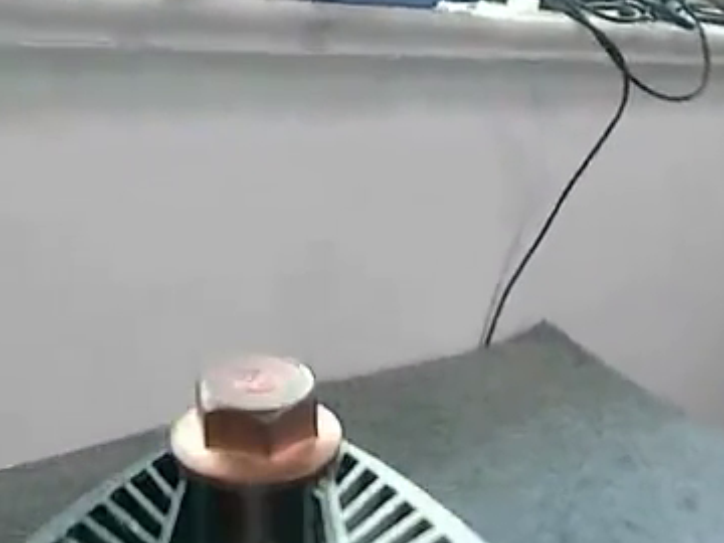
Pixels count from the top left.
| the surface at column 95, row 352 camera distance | 50.1 centimetres. |
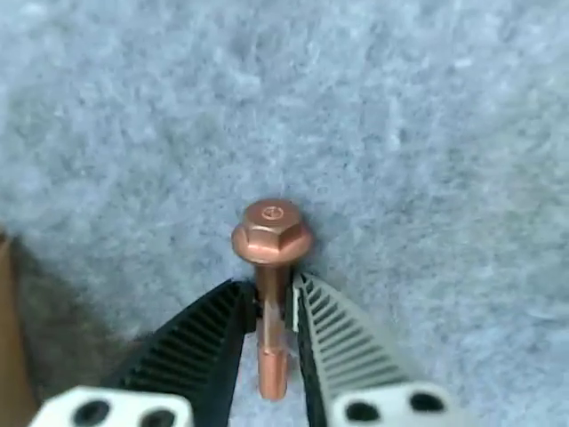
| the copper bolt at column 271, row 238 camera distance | 9.9 centimetres. |
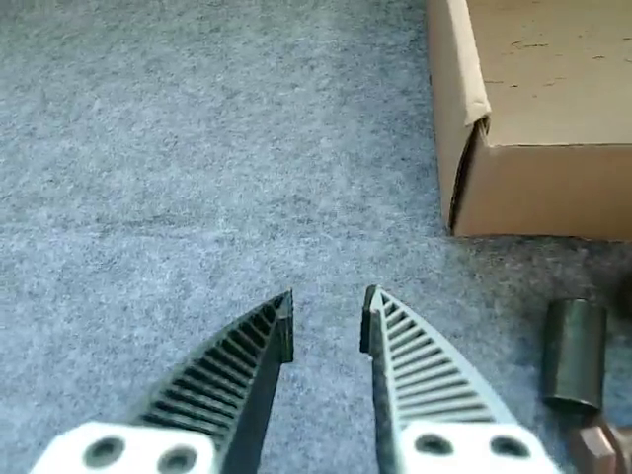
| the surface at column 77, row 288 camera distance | 18.1 centimetres. |
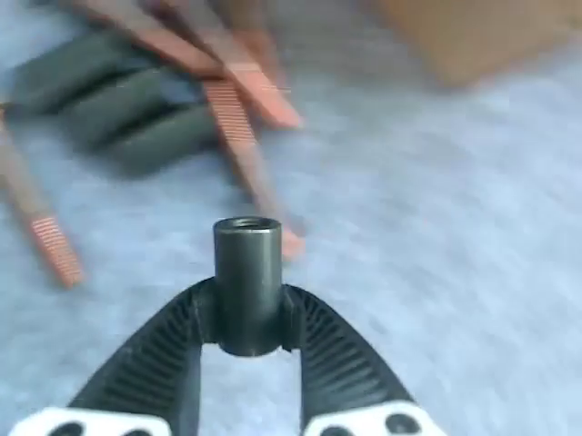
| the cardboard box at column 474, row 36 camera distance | 13.3 centimetres. |
